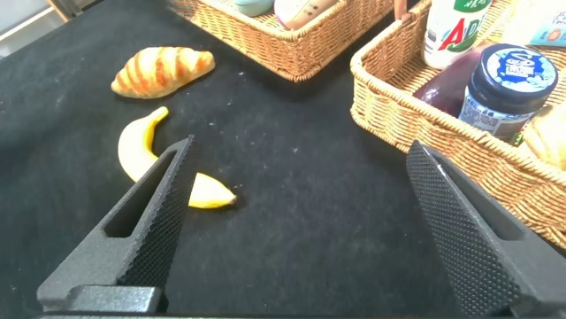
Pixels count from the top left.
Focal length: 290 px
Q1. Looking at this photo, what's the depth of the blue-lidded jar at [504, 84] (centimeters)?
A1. 19.3 cm.

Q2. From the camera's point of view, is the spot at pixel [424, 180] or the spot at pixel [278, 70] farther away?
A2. The spot at pixel [278, 70].

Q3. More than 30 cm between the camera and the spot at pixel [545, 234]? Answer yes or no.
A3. No.

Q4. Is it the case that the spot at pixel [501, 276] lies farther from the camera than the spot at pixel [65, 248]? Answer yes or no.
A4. No.

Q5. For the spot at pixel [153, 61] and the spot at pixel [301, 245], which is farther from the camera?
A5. The spot at pixel [153, 61].

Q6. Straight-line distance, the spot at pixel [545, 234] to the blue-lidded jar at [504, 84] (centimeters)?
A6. 12.0 cm.

